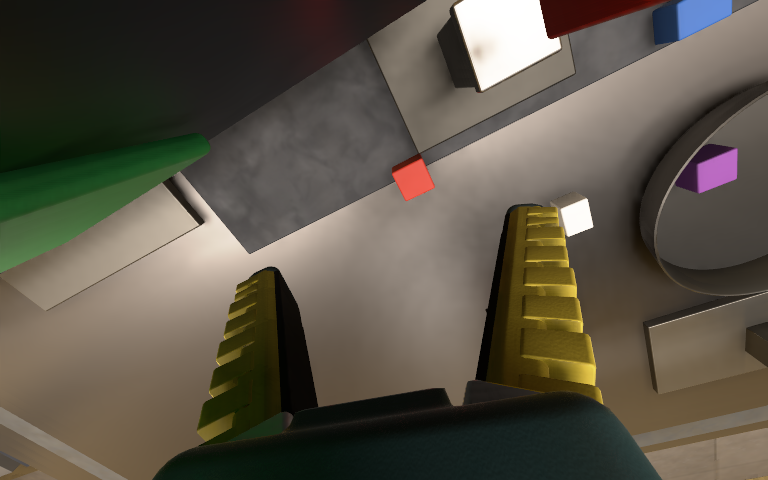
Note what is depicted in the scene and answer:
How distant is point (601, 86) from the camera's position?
0.277 metres

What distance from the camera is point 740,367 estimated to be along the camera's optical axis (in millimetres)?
428

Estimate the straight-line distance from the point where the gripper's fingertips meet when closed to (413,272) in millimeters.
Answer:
245

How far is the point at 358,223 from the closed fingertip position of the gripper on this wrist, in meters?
0.215

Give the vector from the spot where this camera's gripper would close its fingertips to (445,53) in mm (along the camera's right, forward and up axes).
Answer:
(46, 94, 162)

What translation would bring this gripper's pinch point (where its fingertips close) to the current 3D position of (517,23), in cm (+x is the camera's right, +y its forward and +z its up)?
(7.1, 2.2, 13.3)

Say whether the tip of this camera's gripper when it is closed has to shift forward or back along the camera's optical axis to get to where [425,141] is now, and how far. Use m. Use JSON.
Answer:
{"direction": "forward", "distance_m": 0.138}

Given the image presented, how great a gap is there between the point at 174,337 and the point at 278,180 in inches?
12.75

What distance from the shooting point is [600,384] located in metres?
0.470

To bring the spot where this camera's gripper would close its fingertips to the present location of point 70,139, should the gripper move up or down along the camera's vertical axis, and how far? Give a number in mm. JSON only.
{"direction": "up", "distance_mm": 25}

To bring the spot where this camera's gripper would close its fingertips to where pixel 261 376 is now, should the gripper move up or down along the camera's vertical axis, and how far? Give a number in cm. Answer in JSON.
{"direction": "down", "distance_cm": 2.6}

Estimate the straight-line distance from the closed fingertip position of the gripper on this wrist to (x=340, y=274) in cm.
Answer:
25.5

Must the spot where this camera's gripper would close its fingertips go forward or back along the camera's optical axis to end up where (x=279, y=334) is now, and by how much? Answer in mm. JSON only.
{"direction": "back", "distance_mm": 45}

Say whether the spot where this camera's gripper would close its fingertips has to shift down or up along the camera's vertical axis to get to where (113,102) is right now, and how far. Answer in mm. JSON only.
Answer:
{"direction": "up", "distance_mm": 29}

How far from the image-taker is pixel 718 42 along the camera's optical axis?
10.20 inches

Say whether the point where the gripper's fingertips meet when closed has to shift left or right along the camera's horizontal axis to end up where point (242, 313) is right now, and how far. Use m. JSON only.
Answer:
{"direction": "left", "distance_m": 0.059}

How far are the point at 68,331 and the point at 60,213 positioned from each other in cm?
61.5

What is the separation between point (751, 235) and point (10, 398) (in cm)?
117.1

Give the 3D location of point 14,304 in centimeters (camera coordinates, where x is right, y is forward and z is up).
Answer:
(-54.3, 42.4, -9.5)

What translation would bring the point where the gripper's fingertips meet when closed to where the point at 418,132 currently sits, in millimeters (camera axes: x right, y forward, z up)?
(29, 134, 113)
